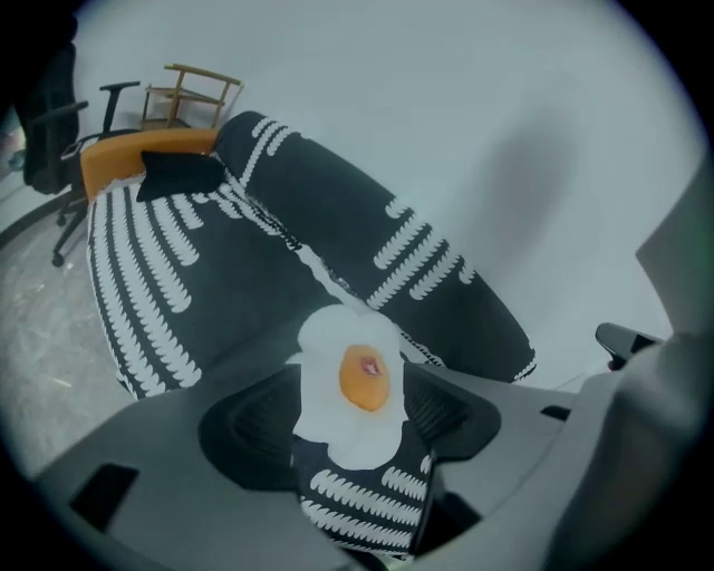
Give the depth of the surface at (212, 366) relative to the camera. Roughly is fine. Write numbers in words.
Twenty-two centimetres.

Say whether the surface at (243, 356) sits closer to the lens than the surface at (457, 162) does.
Yes.

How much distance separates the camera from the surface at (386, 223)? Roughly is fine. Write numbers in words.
Forty-four centimetres.

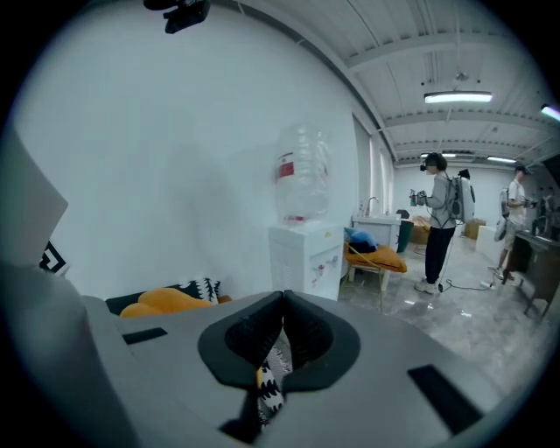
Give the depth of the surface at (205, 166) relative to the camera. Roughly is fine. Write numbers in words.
Forty-nine centimetres.

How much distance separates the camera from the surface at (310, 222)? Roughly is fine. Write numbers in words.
Sixty-two centimetres.

